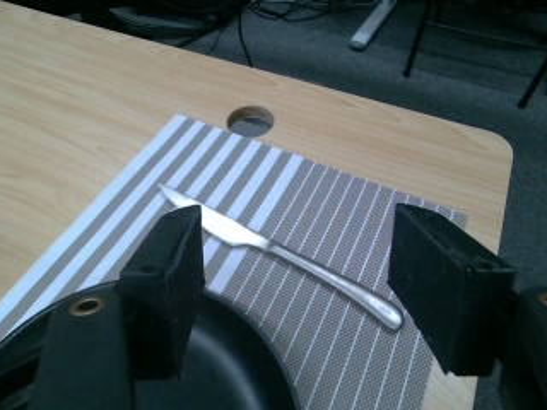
**Question:** If I'm looking through this camera, how far away is the knife at pixel column 281, row 251, in metres? No need to be exact.
**Answer:** 0.29

**Question:** how far apart the striped placemat at pixel column 313, row 205 and the surface at column 117, row 214
[metres] No need to be exact.
**Answer:** 0.17

**Question:** what depth is the striped placemat at pixel column 313, row 205 at
[metres] No need to be exact.
**Answer:** 0.32

**Question:** Need to know the nearer one: the surface at column 233, row 322 or the surface at column 117, row 214.
**Answer:** surface at column 233, row 322

**Question:** distance camera the surface at column 19, row 57
[metres] No need to be exact.
**Answer:** 0.47

